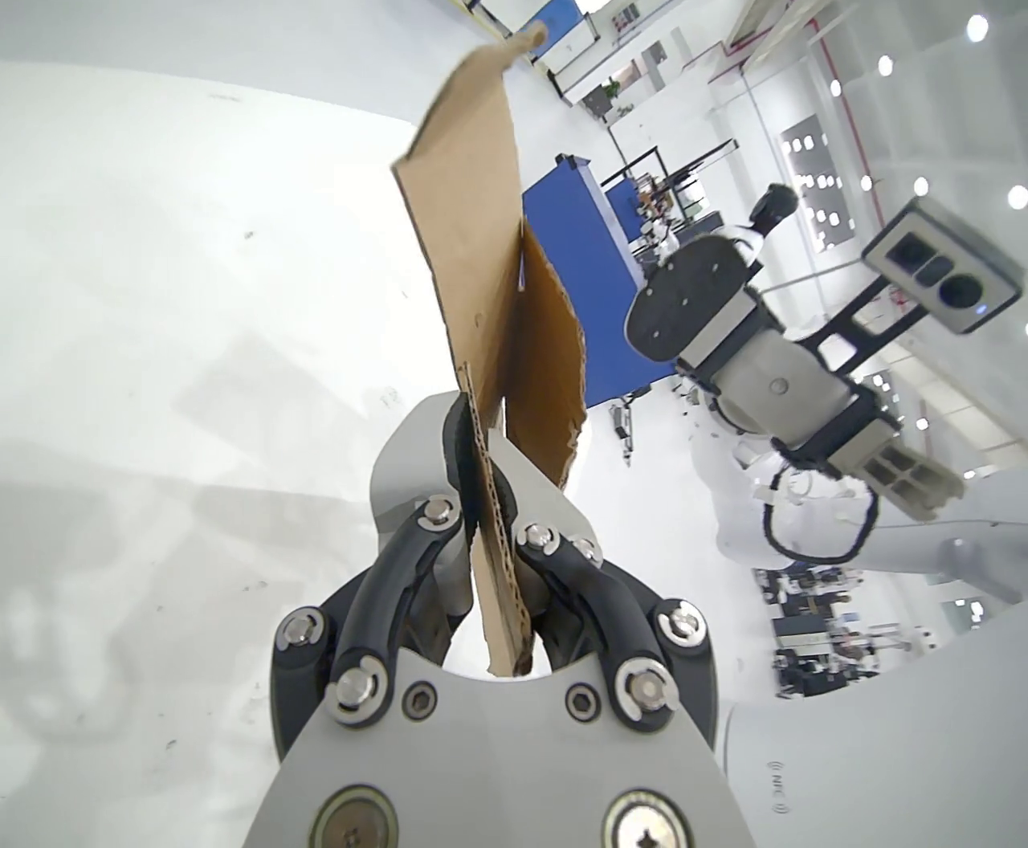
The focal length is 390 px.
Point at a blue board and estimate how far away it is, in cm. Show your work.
Pixel: (569, 213)
Edge pixels: (557, 166), (631, 391)
Apparent size = sqrt((631 - 557)**2 + (391 - 166)**2) = 237 px
Actual size ~ 62.2 cm
Depth = focal length * actual size / apparent size = 390 * 62.2 / 237 = 102.4 cm
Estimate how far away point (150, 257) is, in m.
0.227
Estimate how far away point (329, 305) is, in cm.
33.4
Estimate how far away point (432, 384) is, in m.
0.411
